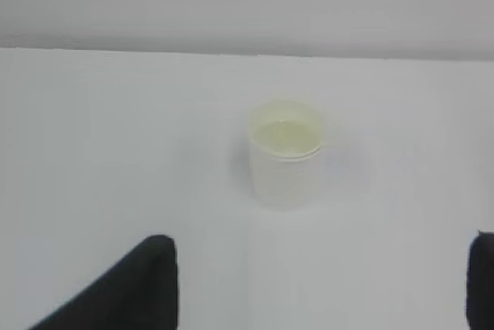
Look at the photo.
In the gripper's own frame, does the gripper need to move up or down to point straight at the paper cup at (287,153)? down
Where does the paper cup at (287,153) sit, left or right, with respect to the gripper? left
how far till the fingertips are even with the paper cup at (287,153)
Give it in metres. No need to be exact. 0.32
